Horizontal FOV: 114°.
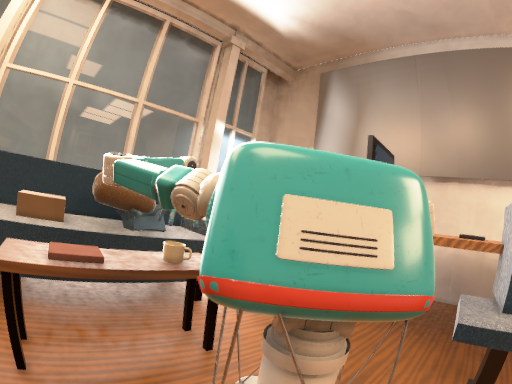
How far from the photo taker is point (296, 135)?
13.150 ft

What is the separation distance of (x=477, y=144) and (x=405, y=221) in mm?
2709

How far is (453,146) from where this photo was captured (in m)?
2.206

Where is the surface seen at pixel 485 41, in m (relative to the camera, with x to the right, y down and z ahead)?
(2.867, -1.880, 1.885)

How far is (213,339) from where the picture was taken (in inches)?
44.40

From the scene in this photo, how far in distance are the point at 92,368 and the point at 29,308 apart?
615 millimetres

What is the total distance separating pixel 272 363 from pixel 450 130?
3000 millimetres

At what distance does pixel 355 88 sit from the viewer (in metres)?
3.222

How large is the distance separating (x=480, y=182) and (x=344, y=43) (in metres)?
2.587

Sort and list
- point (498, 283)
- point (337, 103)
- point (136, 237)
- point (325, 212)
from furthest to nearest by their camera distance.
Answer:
point (337, 103)
point (136, 237)
point (498, 283)
point (325, 212)

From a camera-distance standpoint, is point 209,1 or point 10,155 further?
point 209,1

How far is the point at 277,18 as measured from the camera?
9.434 feet

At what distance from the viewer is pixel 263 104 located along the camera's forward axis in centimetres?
428.7

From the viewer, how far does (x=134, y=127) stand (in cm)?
260.3

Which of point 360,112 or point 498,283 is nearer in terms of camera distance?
point 498,283

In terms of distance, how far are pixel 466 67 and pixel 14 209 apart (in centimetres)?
446.6

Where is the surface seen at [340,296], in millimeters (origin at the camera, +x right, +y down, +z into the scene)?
(121, 150, 334)

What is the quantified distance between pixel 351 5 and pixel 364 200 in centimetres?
310.0

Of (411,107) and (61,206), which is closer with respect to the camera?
(61,206)

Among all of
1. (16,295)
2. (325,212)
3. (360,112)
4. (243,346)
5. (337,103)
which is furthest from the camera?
(337,103)

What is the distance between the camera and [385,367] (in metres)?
1.025

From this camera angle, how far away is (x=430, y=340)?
50.55 inches

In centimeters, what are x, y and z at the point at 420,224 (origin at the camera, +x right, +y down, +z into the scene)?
(29.2, 5.8, 39.0)
